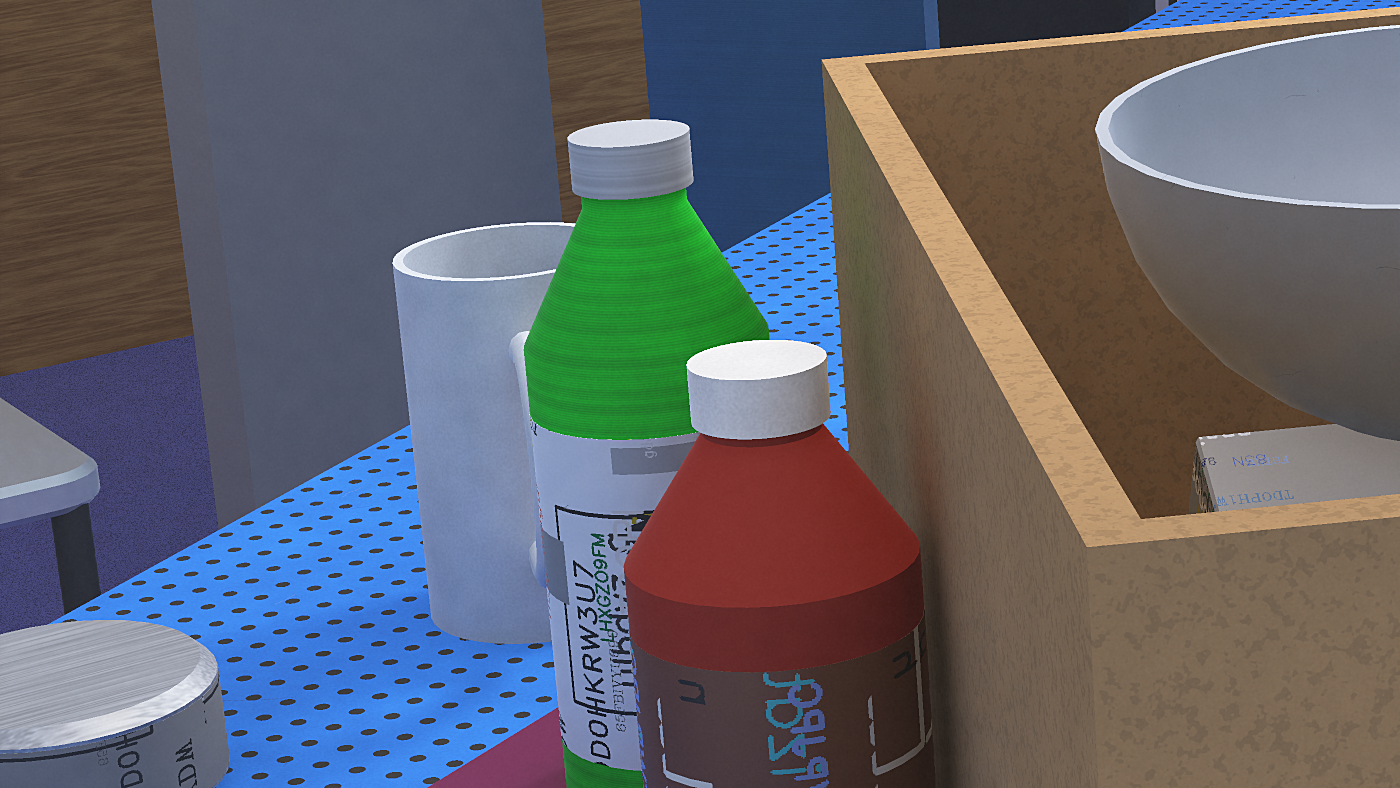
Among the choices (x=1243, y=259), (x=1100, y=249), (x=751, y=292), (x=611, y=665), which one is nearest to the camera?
(x=1243, y=259)

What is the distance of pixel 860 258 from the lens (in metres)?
0.839

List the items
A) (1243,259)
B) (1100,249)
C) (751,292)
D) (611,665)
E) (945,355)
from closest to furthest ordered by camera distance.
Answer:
(945,355) < (1243,259) < (611,665) < (1100,249) < (751,292)

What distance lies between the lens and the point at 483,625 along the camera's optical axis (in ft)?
3.206

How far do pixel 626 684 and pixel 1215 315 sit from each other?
183 millimetres

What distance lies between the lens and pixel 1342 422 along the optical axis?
757 millimetres

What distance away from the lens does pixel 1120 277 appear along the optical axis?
35.74 inches

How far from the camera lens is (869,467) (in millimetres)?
869

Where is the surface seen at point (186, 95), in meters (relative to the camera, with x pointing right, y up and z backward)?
(-0.447, 0.260, -2.921)

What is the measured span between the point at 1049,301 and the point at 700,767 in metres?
0.240

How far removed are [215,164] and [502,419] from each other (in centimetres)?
202.1

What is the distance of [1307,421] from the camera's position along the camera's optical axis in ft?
3.028

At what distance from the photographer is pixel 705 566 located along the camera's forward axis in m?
0.703

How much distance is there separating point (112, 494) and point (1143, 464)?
3.043m

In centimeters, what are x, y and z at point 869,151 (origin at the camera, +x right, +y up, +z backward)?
(4.0, 5.7, -79.0)

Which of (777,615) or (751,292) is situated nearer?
(777,615)

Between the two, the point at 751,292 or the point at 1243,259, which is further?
the point at 751,292

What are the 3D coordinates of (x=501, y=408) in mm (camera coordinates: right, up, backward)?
(-56, -4, -955)

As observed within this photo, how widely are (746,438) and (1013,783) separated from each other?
0.109 meters

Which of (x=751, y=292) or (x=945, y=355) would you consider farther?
(x=751, y=292)

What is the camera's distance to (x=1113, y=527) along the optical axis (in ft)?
1.709

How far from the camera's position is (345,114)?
310.3 centimetres

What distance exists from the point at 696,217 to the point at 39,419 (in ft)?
11.327
